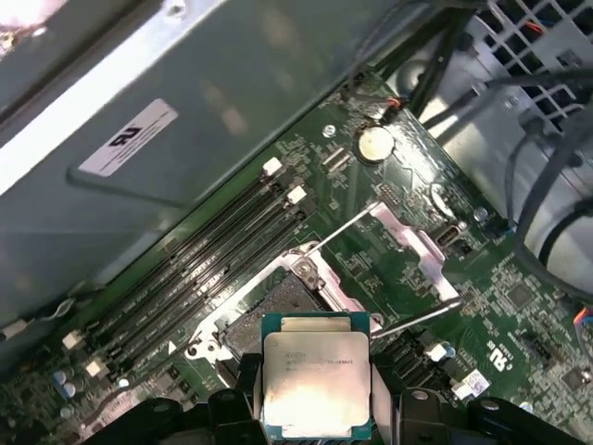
(1) What's the depth to the surface at (523, 143) (inches)? Reply in plain English.
Solution: Maybe 8.9 in.
(2) Does the camera see the cpu at pixel (315, 380) at a greater distance than the surface at (199, 397)? Reply YES or NO.
Solution: NO
(3) If I drew a straight line from the cpu at pixel (315, 380) to the surface at (57, 253), how long would it be (inches)? Reply in plain English.
Solution: The distance is about 4.4 in.
(4) Please compare the surface at (57, 253) and the surface at (300, 246) and say which is nearer to the camera. Reply in plain English.
Solution: It looks like the surface at (57, 253) is nearer.
